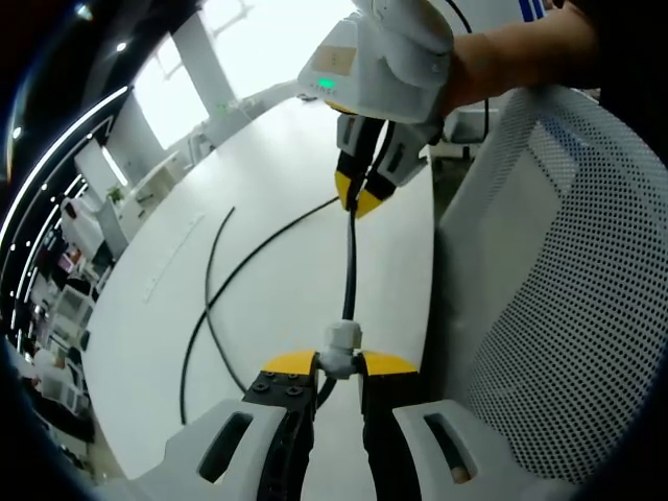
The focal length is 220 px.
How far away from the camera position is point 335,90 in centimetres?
7.6

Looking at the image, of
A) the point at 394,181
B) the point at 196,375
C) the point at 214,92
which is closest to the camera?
the point at 394,181

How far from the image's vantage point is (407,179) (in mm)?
160

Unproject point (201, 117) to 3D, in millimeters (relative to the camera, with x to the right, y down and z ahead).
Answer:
(-1933, -1918, 2187)

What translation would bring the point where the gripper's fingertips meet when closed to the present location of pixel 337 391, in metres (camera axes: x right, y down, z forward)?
(-0.006, 0.077, 0.073)

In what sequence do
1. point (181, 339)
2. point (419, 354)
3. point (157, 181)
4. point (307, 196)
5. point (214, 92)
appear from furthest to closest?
point (157, 181), point (214, 92), point (307, 196), point (181, 339), point (419, 354)

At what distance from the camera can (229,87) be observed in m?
1.87

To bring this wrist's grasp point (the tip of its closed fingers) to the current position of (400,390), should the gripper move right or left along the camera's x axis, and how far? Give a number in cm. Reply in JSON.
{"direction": "right", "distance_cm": 1.9}

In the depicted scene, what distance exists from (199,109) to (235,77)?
75.5cm

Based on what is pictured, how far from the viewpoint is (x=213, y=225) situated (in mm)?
466

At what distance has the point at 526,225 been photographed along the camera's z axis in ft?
0.41

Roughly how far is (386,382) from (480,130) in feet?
4.47

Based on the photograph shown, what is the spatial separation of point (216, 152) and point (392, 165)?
1.28 metres

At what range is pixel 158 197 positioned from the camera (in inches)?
94.56

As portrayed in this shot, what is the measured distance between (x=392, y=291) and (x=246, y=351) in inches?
7.62

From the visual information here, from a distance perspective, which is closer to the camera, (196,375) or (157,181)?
(196,375)

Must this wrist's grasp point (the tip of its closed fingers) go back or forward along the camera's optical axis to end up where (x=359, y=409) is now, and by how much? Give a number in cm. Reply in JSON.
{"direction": "forward", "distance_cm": 5.6}

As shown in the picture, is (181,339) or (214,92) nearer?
(181,339)

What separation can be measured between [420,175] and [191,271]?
0.48 metres

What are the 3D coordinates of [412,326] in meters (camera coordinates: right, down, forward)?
(0.075, 0.074, 0.213)

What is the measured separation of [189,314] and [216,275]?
88 millimetres

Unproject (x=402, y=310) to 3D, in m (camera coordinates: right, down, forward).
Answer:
(0.067, 0.060, 0.227)

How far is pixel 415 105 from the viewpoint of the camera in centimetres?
8.2

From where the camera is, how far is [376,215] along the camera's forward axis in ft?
1.09

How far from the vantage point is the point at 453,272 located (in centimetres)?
23.5

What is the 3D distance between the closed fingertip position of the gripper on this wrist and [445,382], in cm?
12.9
